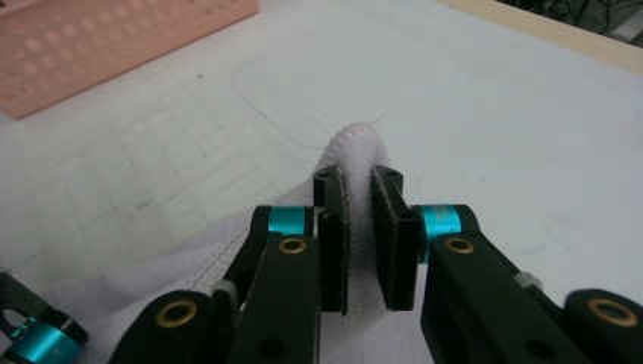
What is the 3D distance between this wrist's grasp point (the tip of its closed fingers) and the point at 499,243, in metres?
0.115

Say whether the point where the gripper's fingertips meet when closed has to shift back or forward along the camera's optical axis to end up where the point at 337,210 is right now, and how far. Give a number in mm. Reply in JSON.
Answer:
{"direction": "back", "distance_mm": 30}

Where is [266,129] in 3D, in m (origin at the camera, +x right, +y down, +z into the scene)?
(-0.043, -0.040, 0.257)

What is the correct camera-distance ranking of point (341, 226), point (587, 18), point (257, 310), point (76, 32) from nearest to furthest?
point (257, 310)
point (341, 226)
point (76, 32)
point (587, 18)

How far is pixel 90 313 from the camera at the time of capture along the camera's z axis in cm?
17.3

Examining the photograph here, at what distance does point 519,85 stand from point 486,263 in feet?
0.796

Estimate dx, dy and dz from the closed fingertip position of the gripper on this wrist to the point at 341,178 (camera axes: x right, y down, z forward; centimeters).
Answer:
(-0.2, -0.8, -0.5)

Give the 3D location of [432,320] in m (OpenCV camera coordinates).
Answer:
(0.025, 0.031, 0.072)

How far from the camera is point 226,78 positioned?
30.6 cm

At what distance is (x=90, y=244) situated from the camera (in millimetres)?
211

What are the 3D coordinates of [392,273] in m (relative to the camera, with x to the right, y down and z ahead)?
(0.017, 0.022, 0.080)

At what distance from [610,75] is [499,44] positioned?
0.084 metres

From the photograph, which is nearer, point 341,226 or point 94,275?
point 341,226

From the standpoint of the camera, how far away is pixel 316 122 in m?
0.256

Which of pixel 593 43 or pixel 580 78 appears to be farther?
pixel 593 43

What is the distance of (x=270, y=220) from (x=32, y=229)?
9.22 inches

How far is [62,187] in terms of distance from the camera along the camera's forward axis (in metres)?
0.246

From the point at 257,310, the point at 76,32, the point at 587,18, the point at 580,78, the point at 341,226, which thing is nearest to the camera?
the point at 257,310

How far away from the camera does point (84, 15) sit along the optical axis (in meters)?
0.284

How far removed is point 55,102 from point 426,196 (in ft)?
1.139

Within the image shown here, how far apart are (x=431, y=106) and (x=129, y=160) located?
23.6cm

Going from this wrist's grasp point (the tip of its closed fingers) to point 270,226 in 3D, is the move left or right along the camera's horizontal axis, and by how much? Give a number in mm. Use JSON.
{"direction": "left", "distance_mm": 21}

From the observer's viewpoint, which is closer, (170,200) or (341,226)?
(341,226)

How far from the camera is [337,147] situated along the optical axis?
0.121 metres

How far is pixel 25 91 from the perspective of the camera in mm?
294

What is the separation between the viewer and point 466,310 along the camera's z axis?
55 mm

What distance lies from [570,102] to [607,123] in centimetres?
2.7
